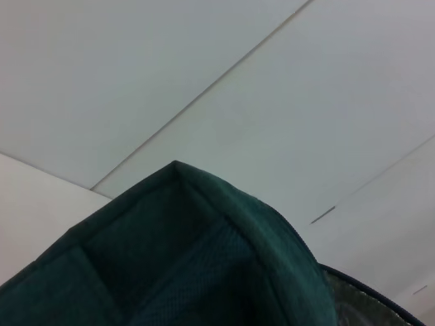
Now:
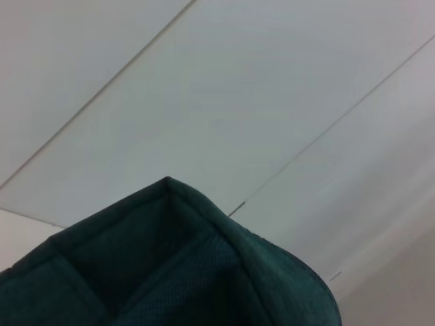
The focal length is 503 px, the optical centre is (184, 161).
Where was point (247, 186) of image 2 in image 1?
[340, 190]
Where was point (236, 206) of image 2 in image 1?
[326, 210]
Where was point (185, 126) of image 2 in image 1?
[286, 126]
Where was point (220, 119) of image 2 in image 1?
[321, 121]
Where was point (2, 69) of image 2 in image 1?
[123, 64]
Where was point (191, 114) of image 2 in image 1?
[293, 114]
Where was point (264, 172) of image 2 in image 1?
[359, 177]
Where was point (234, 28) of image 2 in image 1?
[348, 29]
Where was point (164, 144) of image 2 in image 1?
[262, 143]
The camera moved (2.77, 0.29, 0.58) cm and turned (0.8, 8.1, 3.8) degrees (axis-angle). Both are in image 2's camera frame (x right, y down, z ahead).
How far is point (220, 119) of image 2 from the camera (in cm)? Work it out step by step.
In image 1: (321, 121)
Lens distortion: small
With the camera's turn undone = (321, 121) rotated by (-0.8, -8.1, -3.8) degrees = (244, 123)
Disparity in x = 244 - 220 = 24 px
Pixels from centre = 244 - 184 = 60 px
Depth = (focal length * move right - pixels from centre * move ahead) / disparity = (503 * 2.77 - 60 * 0.58) / 24 = (1393.31 - 34.8) / 24 = 1358.51 / 24 = 56.6 cm
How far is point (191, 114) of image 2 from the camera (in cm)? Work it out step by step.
In image 1: (293, 114)
Lens distortion: small
With the camera's turn undone = (293, 114) rotated by (-0.8, -8.1, -3.8) degrees = (217, 117)
Disparity in x = 217 - 191 = 26 px
Pixels from centre = 217 - 184 = 33 px
Depth = (focal length * move right - pixels from centre * move ahead) / disparity = (503 * 2.77 - 33 * 0.58) / 26 = (1393.31 - 19.14) / 26 = 1374.17 / 26 = 52.9 cm
